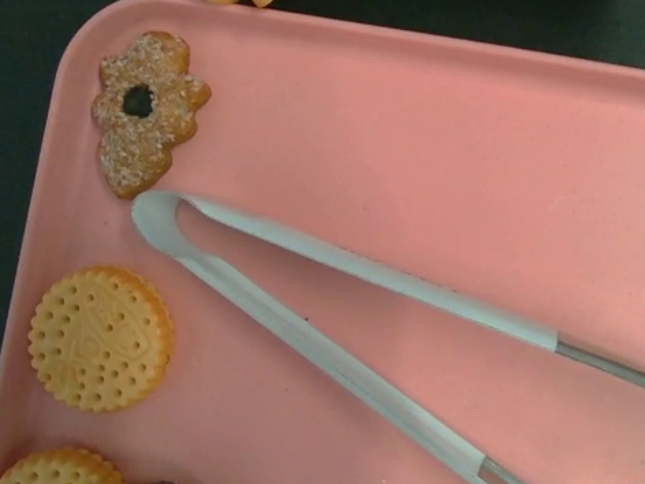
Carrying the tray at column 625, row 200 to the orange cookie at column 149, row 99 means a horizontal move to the left in the frame.
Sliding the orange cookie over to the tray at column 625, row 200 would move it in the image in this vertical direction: down.
